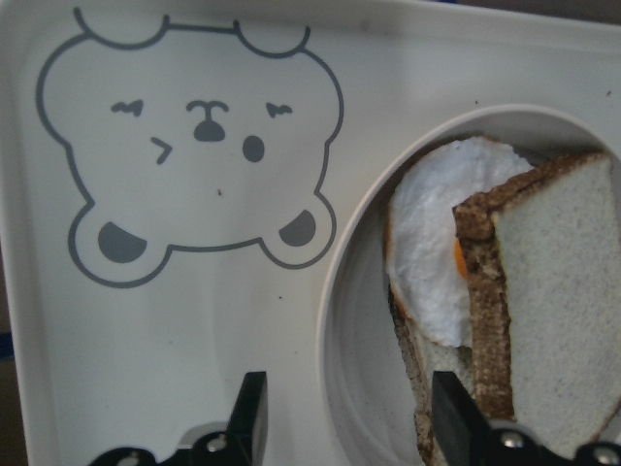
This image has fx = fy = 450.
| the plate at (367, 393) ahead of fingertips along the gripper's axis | 0.053 m |
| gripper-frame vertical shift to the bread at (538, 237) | 0.053 m up |
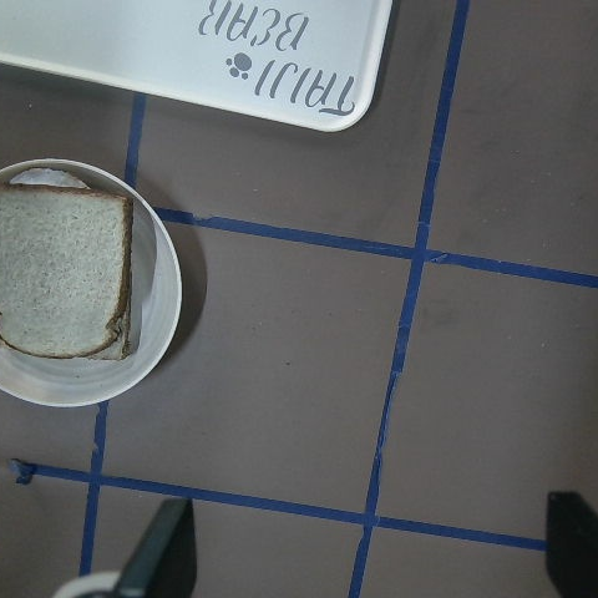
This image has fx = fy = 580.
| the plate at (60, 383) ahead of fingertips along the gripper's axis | 0.334 m |
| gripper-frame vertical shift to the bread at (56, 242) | 0.075 m up |
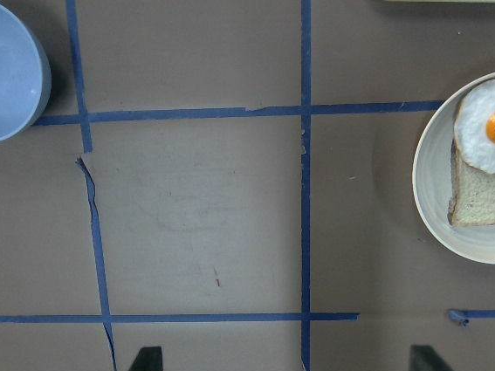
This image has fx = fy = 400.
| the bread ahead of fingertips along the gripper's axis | 0.272 m |
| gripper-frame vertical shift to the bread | 0.042 m up |
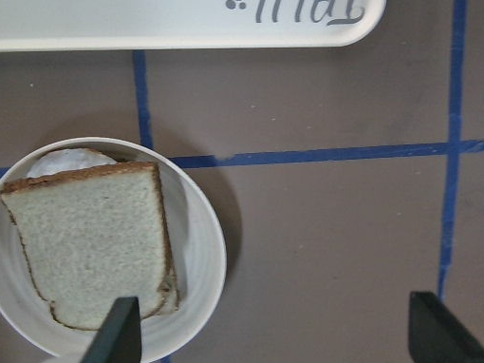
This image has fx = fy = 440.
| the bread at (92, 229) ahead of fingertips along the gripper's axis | 0.170 m |
